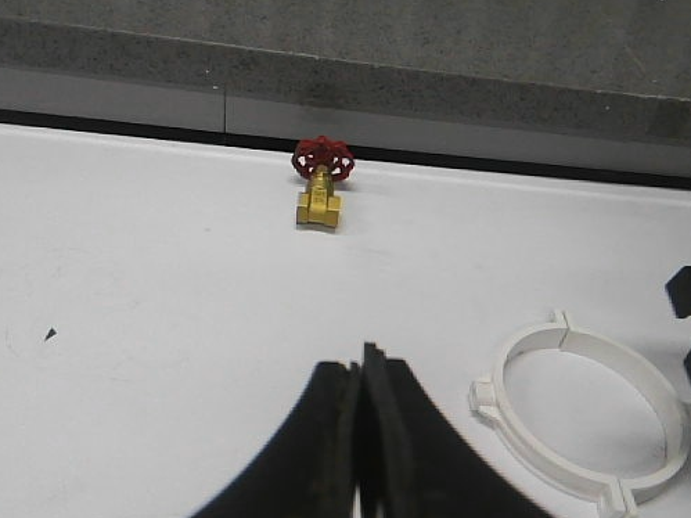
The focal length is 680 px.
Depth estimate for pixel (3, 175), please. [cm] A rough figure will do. 54 centimeters.
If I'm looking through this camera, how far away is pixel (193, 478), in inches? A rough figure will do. 15 inches.
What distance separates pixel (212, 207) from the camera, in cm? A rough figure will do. 54 centimeters.
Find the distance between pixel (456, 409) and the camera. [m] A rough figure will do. 0.43 meters.
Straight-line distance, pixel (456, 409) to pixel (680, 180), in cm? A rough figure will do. 37 centimeters.
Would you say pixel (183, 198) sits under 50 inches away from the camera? Yes.
